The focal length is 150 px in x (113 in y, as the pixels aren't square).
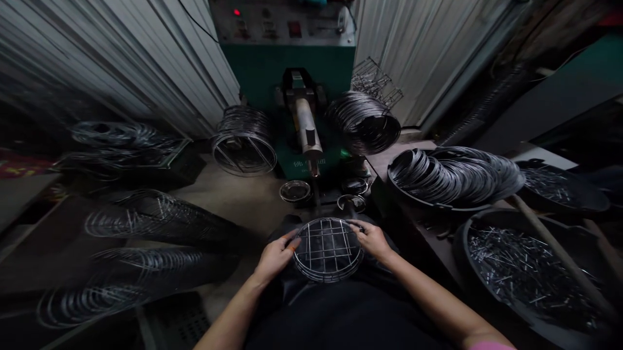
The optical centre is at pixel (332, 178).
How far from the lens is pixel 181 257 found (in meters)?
0.53

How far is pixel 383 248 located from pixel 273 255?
0.744 feet

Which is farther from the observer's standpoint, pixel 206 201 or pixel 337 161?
pixel 206 201

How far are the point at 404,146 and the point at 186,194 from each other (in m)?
1.54

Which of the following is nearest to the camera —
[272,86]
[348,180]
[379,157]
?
[272,86]

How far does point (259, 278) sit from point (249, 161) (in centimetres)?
45.0

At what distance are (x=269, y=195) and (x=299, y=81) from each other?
973mm

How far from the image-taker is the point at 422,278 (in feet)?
0.97

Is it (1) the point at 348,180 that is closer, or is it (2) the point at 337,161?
(2) the point at 337,161

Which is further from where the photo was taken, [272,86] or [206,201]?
[206,201]

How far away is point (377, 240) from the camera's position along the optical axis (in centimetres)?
33.7

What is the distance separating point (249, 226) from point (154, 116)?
3.774 feet

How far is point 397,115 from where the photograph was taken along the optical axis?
4.758 ft

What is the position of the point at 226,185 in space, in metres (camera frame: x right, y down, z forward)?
(-0.817, 0.073, 1.186)

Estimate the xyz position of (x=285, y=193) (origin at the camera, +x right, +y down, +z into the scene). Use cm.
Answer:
(-30.1, 13.5, 98.3)

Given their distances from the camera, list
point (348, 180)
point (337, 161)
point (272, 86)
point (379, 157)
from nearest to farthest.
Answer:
point (272, 86) → point (379, 157) → point (337, 161) → point (348, 180)

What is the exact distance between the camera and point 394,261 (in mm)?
307

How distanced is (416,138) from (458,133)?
0.35 m

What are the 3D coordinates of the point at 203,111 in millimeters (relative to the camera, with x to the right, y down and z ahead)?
(-851, -578, 1018)

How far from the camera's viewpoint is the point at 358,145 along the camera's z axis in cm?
55.4

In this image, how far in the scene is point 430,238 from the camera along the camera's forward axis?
52.5 cm

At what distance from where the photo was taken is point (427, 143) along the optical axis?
0.89 meters

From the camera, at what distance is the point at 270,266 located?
291 mm
